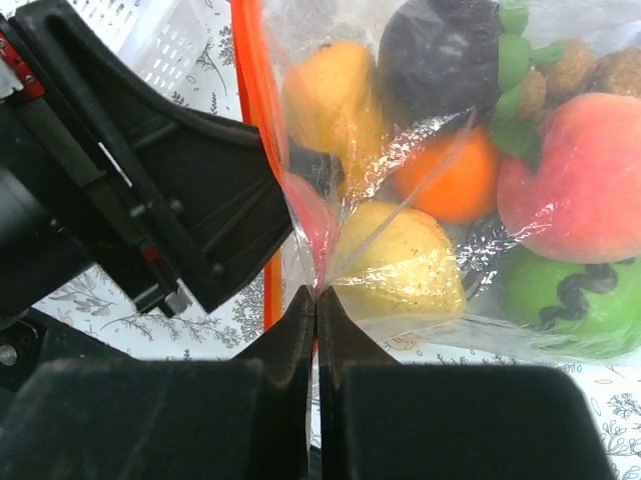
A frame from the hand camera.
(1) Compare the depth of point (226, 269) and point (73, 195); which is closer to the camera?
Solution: Point (73, 195).
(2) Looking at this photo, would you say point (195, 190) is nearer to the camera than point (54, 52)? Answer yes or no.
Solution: No.
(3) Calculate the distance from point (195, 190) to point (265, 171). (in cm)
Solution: 3.0 centimeters.
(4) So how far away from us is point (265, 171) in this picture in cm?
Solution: 15.1 centimeters.
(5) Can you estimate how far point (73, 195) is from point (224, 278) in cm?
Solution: 5.4 centimeters.
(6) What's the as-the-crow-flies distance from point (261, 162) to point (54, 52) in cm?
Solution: 7.2 centimeters.
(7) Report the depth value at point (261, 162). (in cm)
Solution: 15.0 centimeters.
